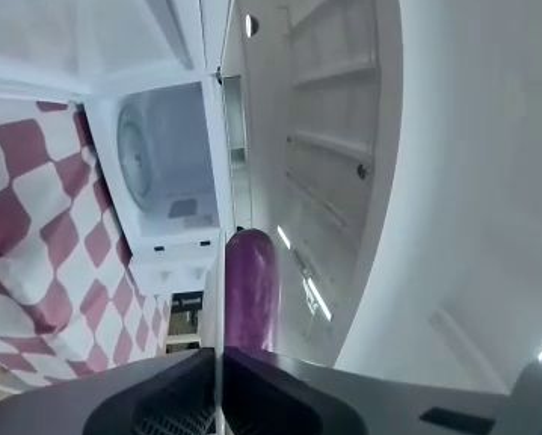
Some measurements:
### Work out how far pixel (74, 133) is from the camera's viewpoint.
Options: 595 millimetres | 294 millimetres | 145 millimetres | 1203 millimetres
294 millimetres

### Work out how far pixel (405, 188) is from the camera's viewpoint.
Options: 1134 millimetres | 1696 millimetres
1696 millimetres

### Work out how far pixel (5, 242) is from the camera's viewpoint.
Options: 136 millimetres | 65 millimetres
136 millimetres

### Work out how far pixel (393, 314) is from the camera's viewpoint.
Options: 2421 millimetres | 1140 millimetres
2421 millimetres

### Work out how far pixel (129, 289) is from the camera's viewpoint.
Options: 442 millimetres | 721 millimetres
442 millimetres

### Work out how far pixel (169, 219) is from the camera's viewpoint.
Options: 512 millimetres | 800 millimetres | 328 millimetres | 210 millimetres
512 millimetres

